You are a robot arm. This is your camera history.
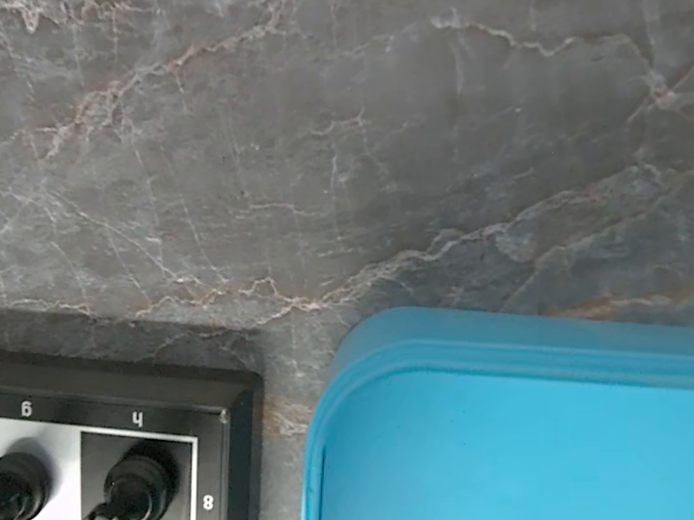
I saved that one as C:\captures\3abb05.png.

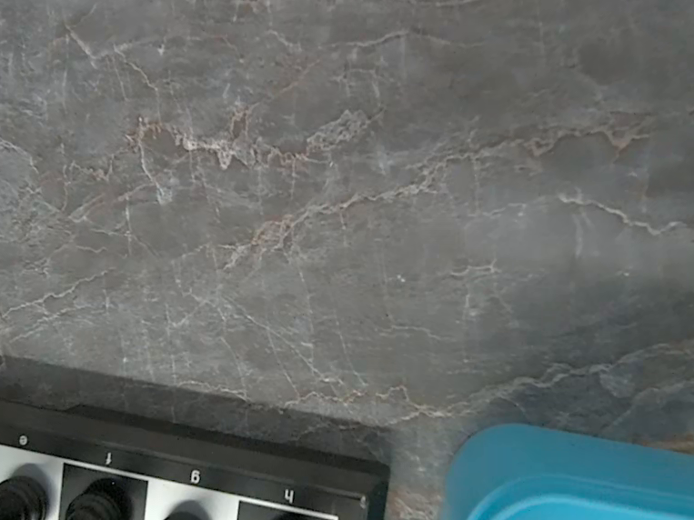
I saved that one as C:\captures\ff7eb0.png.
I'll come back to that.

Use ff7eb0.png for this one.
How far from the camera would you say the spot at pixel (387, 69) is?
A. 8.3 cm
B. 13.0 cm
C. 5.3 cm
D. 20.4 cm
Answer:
D
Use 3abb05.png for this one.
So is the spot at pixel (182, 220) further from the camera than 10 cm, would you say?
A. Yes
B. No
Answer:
A
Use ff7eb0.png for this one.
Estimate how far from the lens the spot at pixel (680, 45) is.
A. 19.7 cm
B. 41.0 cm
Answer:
A
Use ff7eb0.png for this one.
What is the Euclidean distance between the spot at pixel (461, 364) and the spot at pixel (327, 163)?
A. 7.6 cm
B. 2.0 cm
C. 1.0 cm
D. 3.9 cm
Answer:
A
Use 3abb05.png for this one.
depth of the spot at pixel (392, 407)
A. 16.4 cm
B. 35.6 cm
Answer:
A
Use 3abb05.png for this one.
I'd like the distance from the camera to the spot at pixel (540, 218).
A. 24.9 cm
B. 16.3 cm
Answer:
B
